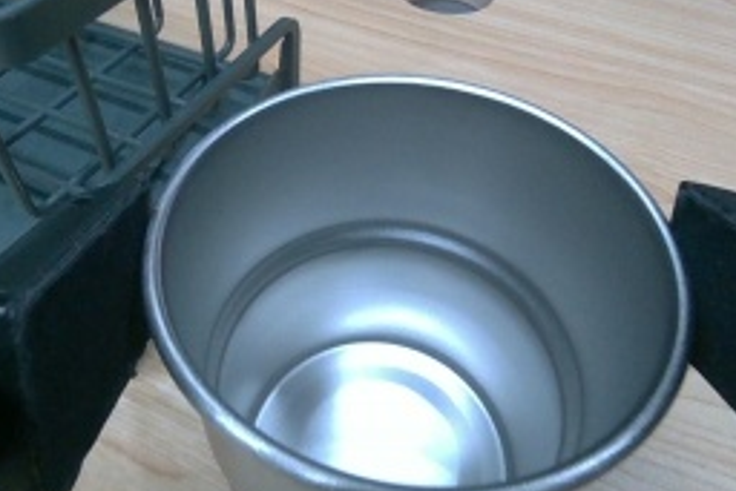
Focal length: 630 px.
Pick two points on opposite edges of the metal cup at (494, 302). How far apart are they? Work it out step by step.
True size: about 6.9 cm
Edges: (145, 302), (685, 302)
Size in pixels = 685 - 145 = 540 px
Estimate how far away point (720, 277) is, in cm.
7.9
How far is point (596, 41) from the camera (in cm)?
29.0
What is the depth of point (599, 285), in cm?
10.0
